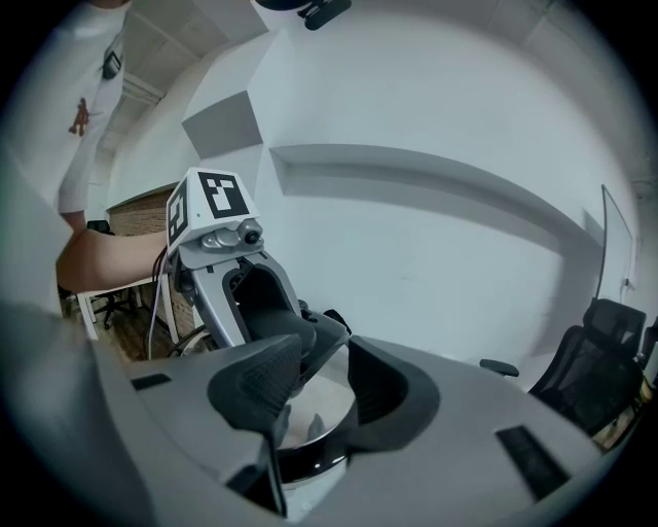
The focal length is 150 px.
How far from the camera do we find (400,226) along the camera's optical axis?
57.4 cm

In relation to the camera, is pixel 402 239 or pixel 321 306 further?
pixel 321 306

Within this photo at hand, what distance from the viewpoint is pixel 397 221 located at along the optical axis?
0.574m

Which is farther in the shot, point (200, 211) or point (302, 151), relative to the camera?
point (302, 151)

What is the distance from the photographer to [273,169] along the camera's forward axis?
558 millimetres

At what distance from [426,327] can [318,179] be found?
0.799 meters

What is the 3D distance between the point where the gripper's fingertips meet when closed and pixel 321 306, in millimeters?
591

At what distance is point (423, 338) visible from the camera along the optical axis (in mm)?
595

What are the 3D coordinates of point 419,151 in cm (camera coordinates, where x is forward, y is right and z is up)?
(38.7, 28.9, 33.8)

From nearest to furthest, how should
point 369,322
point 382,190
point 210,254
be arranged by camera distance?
1. point 210,254
2. point 382,190
3. point 369,322

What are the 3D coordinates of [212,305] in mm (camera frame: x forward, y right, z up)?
(110, -96, -38)

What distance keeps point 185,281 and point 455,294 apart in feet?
2.695

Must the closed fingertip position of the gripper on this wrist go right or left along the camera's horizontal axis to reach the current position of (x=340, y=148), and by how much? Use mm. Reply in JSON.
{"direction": "right", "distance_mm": 53}

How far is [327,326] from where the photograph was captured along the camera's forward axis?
19.6cm

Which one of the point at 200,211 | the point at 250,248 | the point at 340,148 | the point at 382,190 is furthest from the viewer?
the point at 382,190

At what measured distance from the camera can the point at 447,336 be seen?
0.569m

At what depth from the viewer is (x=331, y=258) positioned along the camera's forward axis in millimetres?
647

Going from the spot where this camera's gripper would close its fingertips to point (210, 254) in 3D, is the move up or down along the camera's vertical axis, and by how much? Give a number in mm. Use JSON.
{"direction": "up", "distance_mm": 58}

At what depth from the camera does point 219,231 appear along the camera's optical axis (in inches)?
5.31

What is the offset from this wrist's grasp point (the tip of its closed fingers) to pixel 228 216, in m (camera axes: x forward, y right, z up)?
(0.027, -0.089, 0.095)

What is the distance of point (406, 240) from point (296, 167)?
567 mm

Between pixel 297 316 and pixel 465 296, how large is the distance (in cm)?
74.1

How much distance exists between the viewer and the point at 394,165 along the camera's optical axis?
0.517 metres

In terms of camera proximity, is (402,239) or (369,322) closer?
(402,239)

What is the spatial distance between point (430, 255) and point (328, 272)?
1.395 ft

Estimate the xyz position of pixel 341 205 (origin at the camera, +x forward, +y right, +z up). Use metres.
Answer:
(0.614, 0.059, 0.222)

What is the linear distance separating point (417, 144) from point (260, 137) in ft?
1.750
